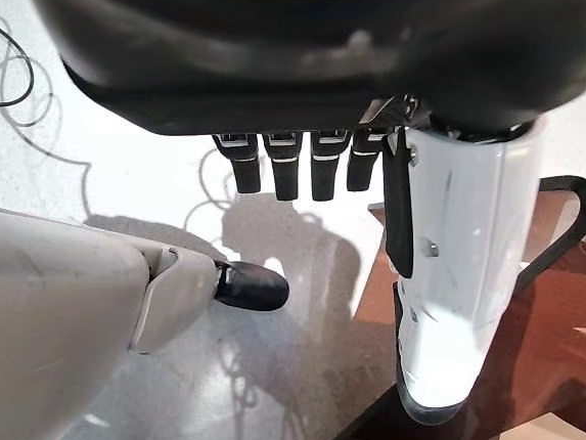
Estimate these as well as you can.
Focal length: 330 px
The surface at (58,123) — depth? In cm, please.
47.9cm
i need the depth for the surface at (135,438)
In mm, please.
408mm
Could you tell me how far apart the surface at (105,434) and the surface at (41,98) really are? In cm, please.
46.4cm
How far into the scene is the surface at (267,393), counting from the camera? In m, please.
0.449m
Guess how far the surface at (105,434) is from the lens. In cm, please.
40.3cm
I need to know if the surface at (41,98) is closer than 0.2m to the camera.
No
